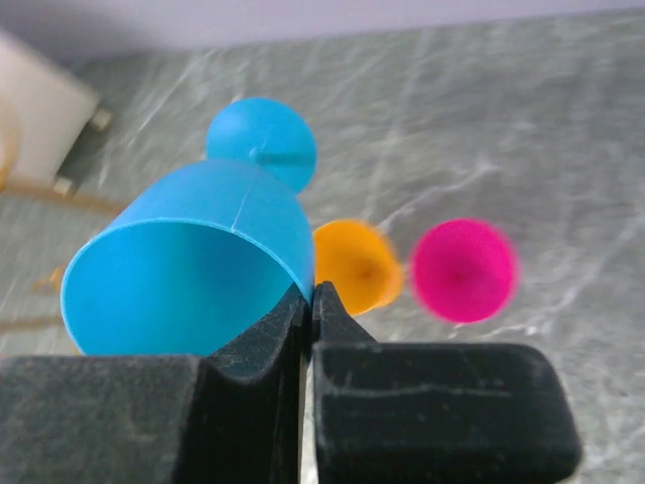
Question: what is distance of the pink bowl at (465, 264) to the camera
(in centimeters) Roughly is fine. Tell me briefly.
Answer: The pink bowl at (465, 264) appears at a camera distance of 34 centimeters.

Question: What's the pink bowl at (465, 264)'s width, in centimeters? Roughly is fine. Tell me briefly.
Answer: In reality, the pink bowl at (465, 264) is 8 centimeters wide.

